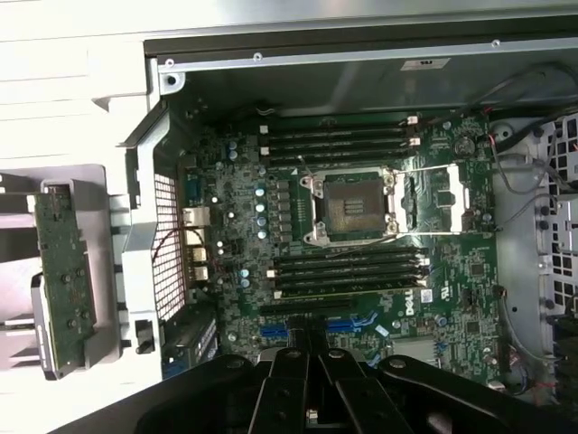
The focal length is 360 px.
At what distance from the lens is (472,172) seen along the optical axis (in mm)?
354

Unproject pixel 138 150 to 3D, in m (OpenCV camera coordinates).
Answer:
(-0.091, -0.043, 0.215)

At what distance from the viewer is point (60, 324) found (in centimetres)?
29.8

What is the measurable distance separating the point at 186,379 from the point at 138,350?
4.71 inches

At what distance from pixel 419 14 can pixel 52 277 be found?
1.086 ft

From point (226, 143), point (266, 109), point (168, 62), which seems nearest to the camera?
point (168, 62)

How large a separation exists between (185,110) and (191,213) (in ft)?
0.329

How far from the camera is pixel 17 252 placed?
31.8 centimetres

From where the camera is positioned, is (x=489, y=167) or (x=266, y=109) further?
(x=489, y=167)

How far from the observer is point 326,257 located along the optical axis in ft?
1.154

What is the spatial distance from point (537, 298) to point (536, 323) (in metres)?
0.026

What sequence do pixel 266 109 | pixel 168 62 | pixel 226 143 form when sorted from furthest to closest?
pixel 226 143
pixel 266 109
pixel 168 62

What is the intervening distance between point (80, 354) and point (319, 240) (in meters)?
0.246

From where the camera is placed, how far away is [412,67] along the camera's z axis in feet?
0.808

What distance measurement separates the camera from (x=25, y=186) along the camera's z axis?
35.3cm

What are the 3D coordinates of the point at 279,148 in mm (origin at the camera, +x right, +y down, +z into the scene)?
(-8, -71, 346)

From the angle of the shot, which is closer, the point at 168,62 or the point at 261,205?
the point at 168,62

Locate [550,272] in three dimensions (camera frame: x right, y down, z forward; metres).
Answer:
(0.275, 0.054, 0.369)

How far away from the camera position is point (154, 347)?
0.668ft

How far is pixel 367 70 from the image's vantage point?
244 millimetres

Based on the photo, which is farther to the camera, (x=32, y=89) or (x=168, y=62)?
(x=32, y=89)

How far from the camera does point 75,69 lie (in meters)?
0.363

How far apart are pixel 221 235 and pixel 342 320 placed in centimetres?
14.7
